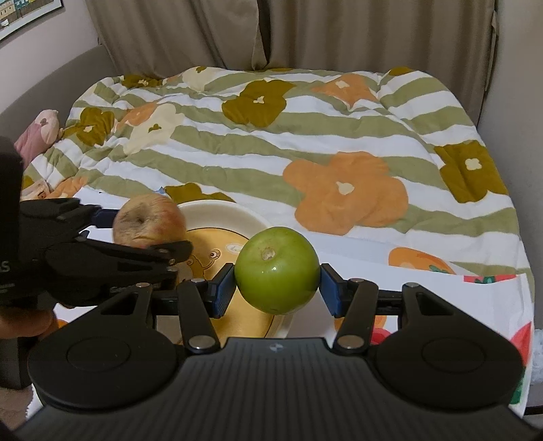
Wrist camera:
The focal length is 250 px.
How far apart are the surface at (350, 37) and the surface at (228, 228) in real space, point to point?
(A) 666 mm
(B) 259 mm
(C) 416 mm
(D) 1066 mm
D
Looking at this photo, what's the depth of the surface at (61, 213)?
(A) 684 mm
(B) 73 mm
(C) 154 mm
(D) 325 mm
C
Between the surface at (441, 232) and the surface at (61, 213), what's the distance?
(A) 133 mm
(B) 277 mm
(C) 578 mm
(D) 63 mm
C
